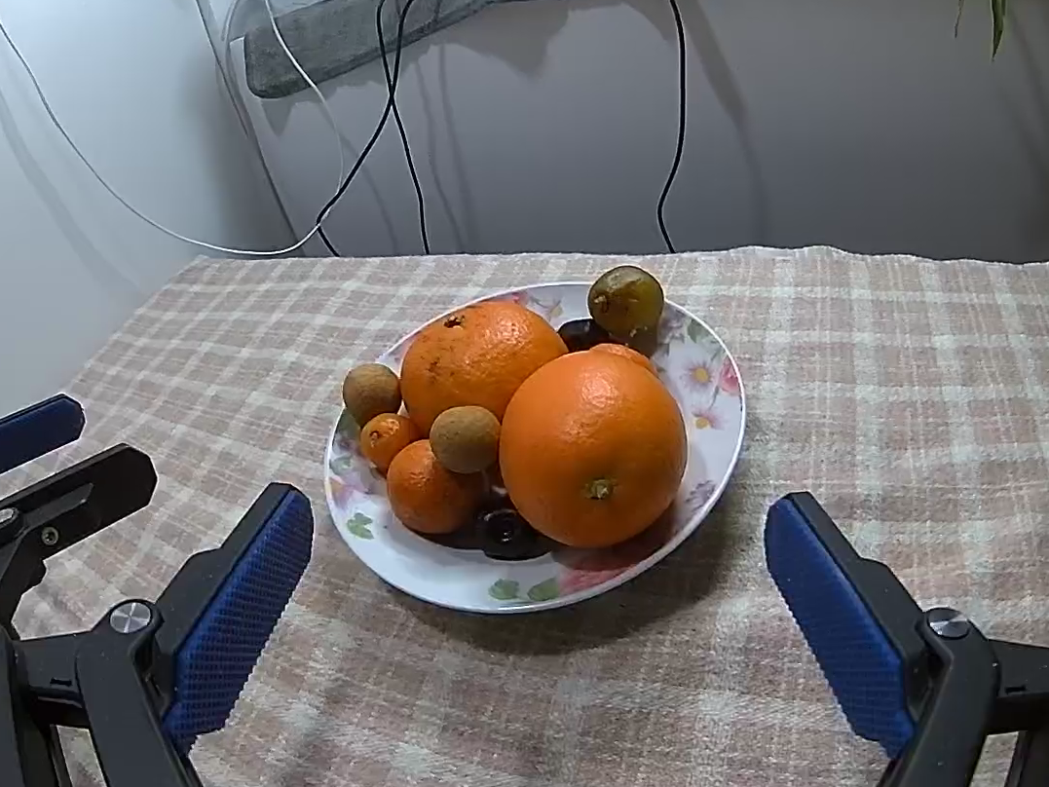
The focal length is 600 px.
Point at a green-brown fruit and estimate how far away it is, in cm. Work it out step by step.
Location: (628, 297)
Opposite edges: (601, 275), (656, 330)
Span in the image = √((656 − 601)² + (330 − 275)²) = 78 px
Real span ≈ 3.5 cm
Distance from the camera = focal length × real span / span in the image = 600 × 3.5 / 78 = 26.9 cm
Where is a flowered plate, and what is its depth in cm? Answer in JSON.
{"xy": [693, 362], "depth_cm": 25.5}
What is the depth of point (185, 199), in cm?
55.4
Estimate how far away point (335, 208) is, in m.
0.66
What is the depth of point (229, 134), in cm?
59.9
